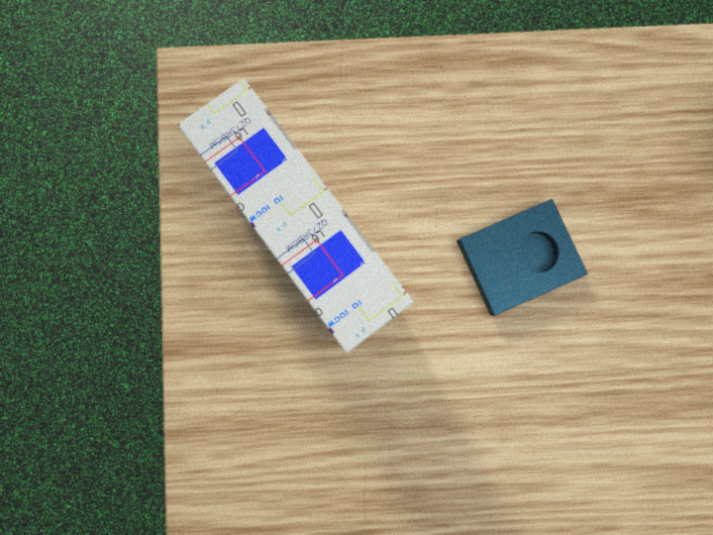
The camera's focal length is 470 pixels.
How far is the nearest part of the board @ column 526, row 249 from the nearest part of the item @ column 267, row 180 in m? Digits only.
0.058
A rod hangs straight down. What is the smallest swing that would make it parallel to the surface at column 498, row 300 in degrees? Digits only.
90
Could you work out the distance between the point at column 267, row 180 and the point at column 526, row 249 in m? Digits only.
0.194
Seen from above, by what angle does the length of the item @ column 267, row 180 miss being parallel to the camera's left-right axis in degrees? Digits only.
53
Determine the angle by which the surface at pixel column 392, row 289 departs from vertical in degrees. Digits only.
90
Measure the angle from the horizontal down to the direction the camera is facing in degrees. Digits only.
85
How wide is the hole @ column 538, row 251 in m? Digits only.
0.030
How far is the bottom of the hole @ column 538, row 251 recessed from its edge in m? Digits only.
0.008
